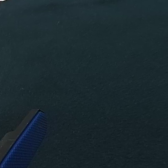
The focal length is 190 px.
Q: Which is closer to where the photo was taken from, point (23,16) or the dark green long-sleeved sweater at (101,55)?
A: That would be the dark green long-sleeved sweater at (101,55).
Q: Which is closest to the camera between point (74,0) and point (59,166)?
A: Point (59,166), I think.
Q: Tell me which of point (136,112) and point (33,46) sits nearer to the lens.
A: Point (136,112) sits closer.
